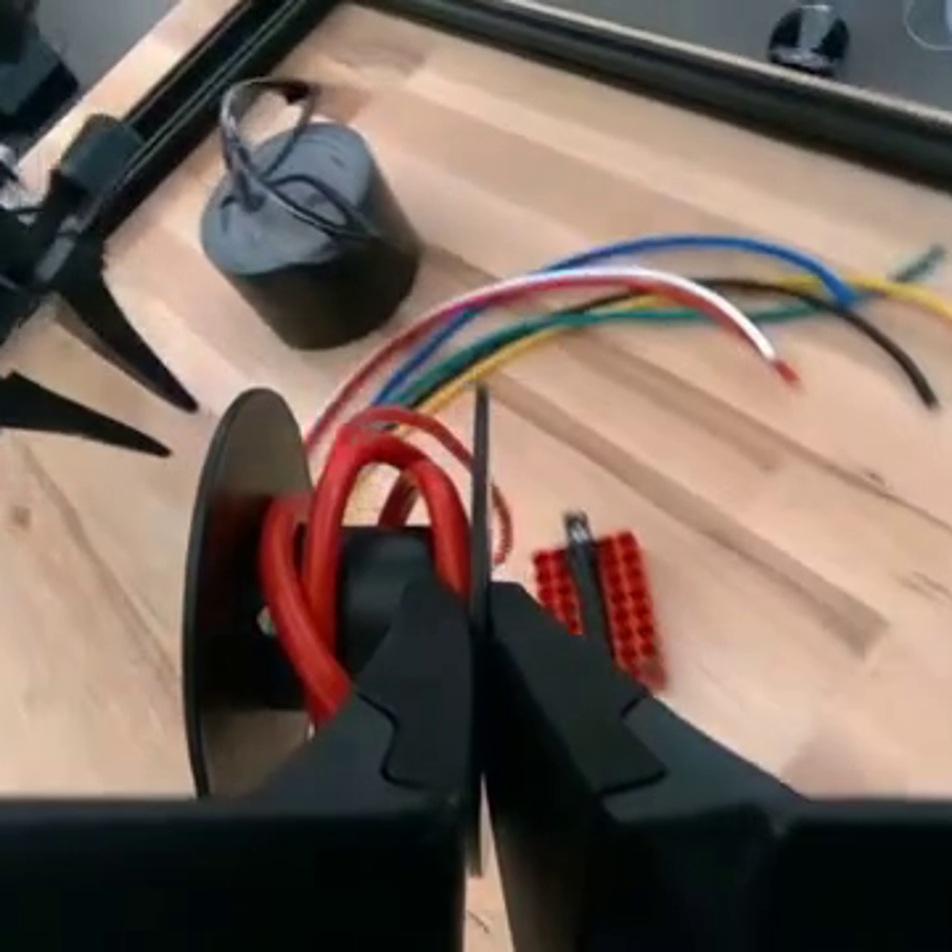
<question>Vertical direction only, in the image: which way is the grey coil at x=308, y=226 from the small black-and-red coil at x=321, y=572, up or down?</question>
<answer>Up.</answer>
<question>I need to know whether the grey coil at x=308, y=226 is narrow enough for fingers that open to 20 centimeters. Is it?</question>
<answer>Yep.</answer>
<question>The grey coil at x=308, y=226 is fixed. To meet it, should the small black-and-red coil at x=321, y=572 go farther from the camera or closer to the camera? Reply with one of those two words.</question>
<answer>Farther.</answer>
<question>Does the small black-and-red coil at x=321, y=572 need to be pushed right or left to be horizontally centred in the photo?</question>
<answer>Right.</answer>
